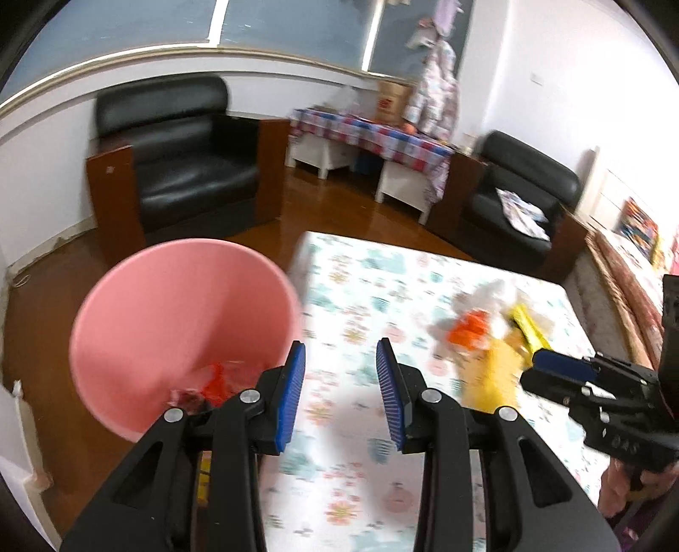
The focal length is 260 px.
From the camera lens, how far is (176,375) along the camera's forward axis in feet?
0.97

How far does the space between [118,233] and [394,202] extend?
1.70 metres

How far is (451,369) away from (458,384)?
1.9 cm

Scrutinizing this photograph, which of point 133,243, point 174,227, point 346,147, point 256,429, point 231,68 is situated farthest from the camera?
point 346,147

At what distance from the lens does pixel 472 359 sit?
253 mm

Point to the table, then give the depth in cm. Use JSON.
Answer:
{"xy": [361, 488], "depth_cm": 14.6}

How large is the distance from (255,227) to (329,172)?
1.14 metres

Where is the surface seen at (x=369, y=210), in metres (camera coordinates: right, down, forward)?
(0.185, -0.446, 1.651)

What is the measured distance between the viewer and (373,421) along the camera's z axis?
192mm

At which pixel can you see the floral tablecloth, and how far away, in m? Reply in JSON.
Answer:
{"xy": [339, 480], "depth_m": 0.149}

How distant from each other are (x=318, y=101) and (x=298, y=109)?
0.842 feet

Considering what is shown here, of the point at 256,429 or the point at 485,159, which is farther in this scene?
the point at 485,159

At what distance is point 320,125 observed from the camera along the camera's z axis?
1690mm

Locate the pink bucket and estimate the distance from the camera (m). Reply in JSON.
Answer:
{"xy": [169, 306], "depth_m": 0.274}

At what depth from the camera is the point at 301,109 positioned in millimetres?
1801

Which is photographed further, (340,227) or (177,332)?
(340,227)

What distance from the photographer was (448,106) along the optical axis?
1494 mm

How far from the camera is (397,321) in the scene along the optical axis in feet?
0.93

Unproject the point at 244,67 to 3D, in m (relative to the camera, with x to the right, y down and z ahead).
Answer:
(-0.626, -1.364, 1.180)

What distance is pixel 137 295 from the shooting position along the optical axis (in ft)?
0.76
